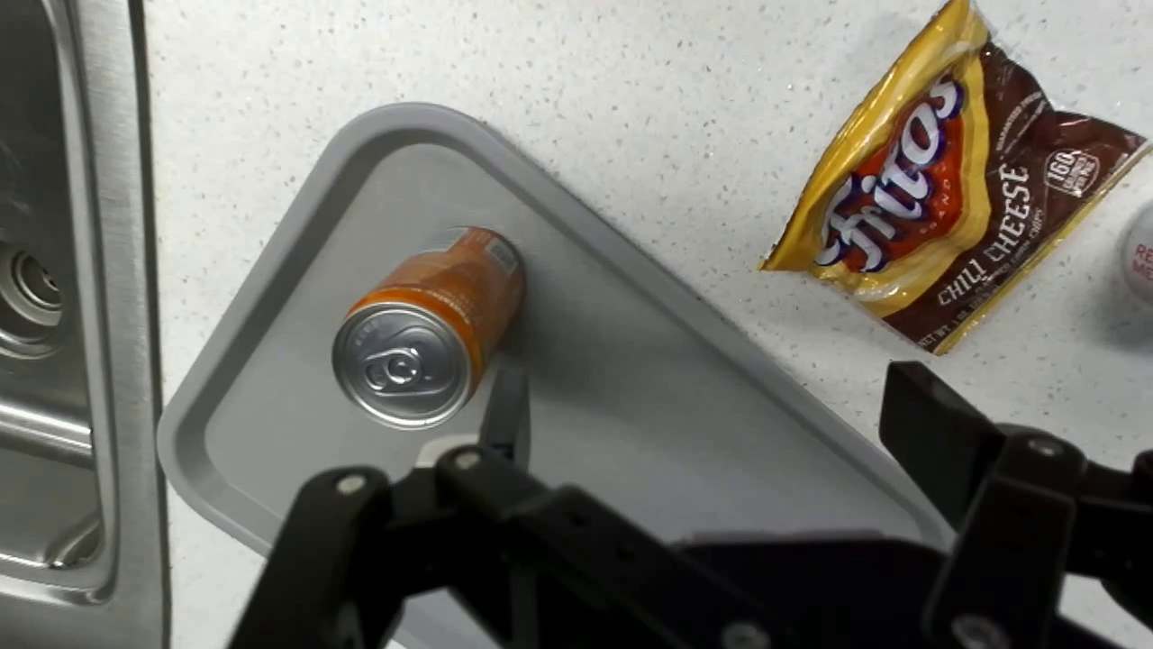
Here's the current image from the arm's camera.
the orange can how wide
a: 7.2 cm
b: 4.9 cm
b: 4.9 cm
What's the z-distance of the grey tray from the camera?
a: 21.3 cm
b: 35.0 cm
b: 35.0 cm
